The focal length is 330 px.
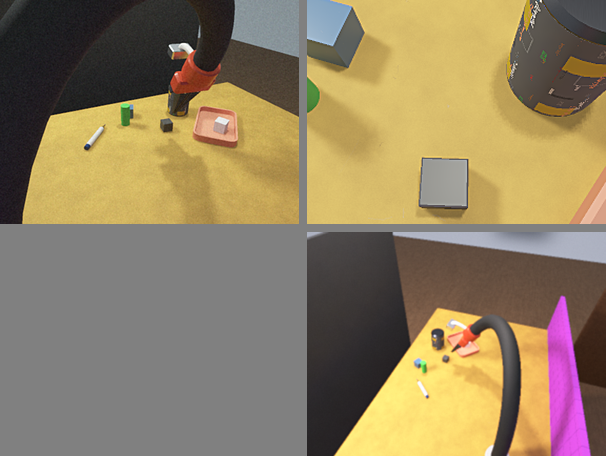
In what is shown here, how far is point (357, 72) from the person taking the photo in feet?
0.852

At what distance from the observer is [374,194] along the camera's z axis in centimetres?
22.9

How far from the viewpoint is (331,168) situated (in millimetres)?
235

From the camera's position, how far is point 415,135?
0.243 metres

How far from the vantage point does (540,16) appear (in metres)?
0.164

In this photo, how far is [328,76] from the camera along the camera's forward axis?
10.19 inches

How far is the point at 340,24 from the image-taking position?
23.4cm

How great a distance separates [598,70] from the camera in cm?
17.0
